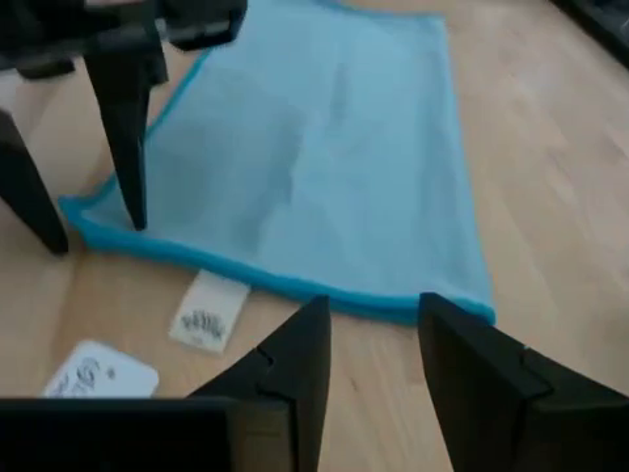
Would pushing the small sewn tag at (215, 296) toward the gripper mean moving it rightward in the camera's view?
yes
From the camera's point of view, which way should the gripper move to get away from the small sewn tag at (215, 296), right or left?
right
